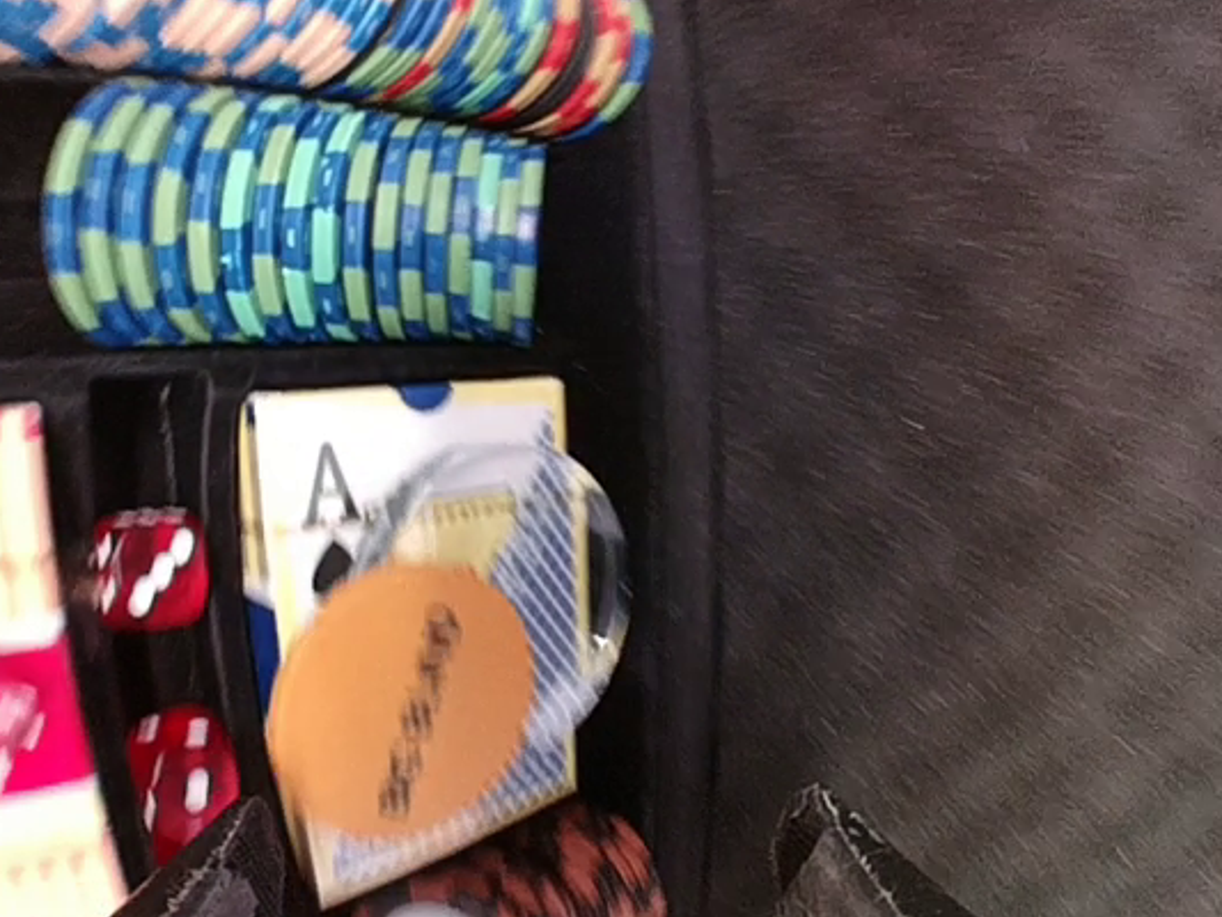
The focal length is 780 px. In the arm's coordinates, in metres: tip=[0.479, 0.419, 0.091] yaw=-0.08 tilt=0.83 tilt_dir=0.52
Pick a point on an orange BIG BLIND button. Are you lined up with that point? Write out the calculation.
Orange BIG BLIND button: at (402, 700)
Where the gripper would land if lowered straight down: (381, 756)
Gap right in the picture: about 0.004 m
Gap up in the picture: about 0.010 m
Picture right, in the arm's axes = (cos(yaw), sin(yaw)) = (cos(-0.08), sin(-0.08)) = (0.997, -0.080)
Picture up, in the arm's axes = (-sin(yaw), cos(yaw)) = (0.080, 0.997)
Move = gap right * picture right + gap up * picture up = 0.004 * (0.997, -0.080) + 0.010 * (0.080, 0.997) = (0.005, 0.010) m
Goal = tip + move = (0.479, 0.419) + (0.005, 0.010) = (0.484, 0.429) m
Length of the move = sqrt(0.005^2 + 0.010^2) = 0.011 m
Lined up (within 0.02 m)? 0.011 < 0.02, so yes
